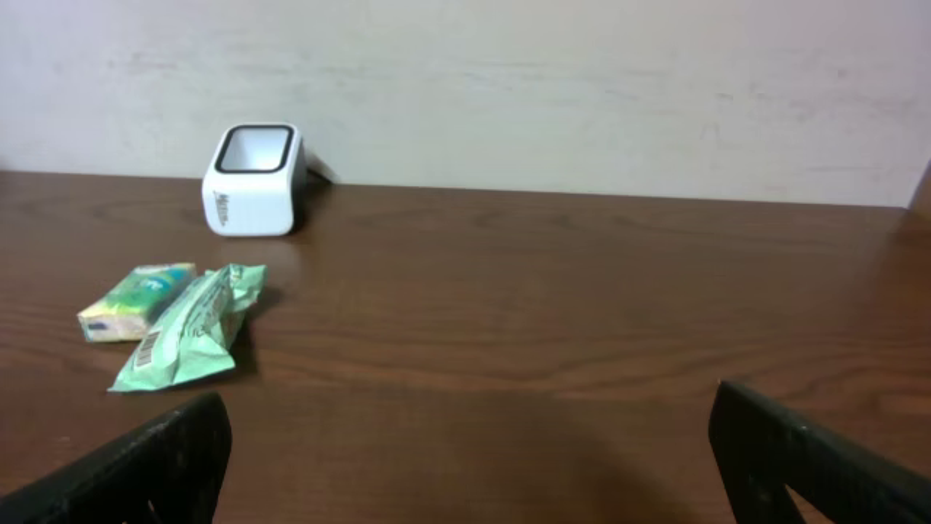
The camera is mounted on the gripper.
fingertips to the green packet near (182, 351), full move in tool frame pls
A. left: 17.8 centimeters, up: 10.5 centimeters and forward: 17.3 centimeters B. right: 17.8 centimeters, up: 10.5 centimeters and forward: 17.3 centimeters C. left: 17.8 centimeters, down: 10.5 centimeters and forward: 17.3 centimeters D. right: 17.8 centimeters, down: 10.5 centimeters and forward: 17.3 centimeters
C
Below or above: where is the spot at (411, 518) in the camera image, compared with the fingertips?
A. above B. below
B
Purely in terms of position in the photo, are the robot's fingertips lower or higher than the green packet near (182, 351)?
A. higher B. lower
B
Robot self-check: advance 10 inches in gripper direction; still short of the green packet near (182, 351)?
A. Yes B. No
B
